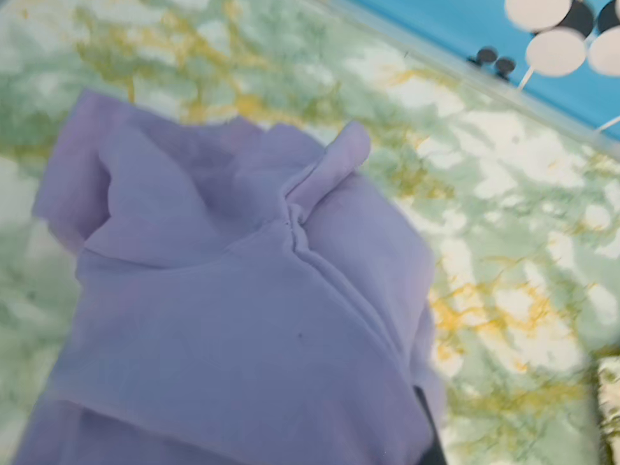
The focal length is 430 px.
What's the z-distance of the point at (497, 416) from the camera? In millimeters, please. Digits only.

310

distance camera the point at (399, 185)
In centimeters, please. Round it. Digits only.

34

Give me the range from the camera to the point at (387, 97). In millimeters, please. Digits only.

361

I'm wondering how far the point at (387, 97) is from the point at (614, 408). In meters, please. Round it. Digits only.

0.29

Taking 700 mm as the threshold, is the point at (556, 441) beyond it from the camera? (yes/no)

no

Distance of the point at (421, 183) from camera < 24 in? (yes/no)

yes

